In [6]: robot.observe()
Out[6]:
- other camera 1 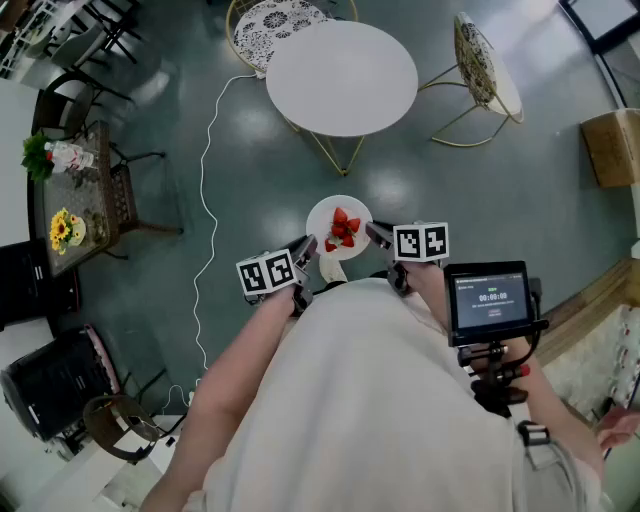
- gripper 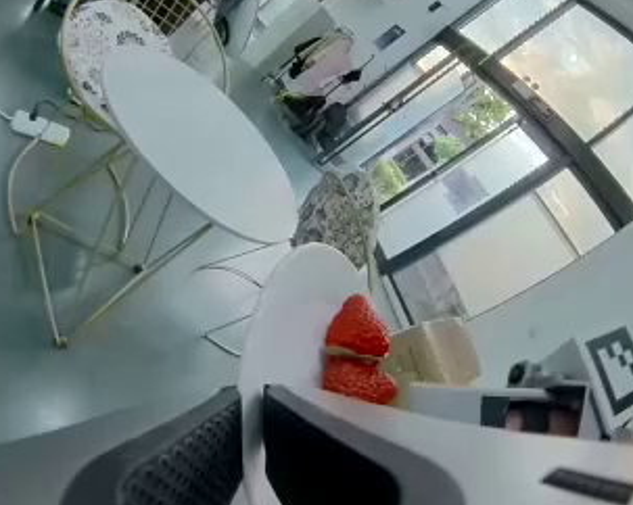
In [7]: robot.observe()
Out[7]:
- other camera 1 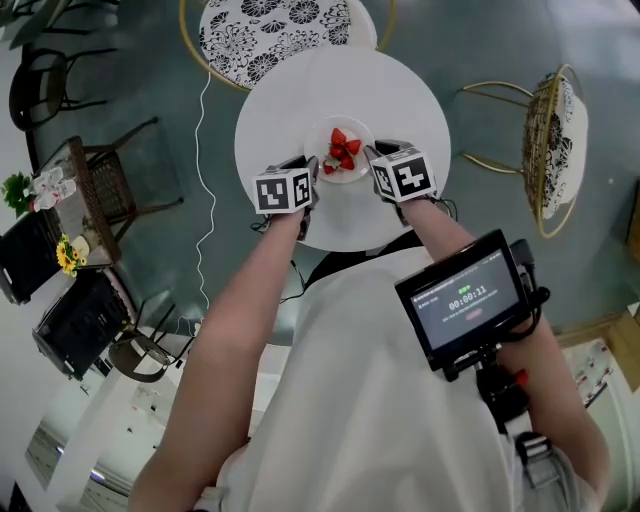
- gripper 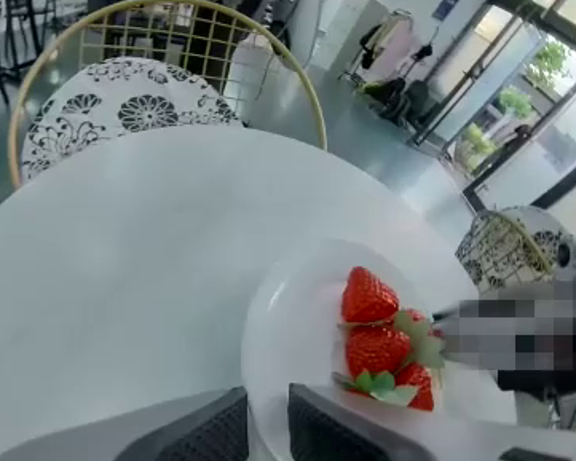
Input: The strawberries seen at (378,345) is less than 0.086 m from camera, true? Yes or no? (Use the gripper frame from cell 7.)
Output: no
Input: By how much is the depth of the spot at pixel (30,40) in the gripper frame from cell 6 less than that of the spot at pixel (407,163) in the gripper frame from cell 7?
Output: 1.70 m
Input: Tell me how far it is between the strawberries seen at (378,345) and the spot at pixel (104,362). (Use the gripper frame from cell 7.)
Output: about 0.15 m
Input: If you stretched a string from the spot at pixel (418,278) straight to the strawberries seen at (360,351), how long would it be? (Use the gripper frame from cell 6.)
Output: about 3.80 m
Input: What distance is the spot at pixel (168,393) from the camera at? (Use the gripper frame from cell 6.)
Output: about 0.88 m
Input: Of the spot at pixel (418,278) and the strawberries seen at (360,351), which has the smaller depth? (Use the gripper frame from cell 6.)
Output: the strawberries seen at (360,351)
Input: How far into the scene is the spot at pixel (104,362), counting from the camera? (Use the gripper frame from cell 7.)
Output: about 0.08 m
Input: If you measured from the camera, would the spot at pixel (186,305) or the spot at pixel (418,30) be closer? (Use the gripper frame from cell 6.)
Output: the spot at pixel (186,305)
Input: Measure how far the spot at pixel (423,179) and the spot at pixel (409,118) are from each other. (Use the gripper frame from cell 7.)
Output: about 1.40 m
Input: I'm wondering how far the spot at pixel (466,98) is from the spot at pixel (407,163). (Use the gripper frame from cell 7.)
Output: about 1.28 m
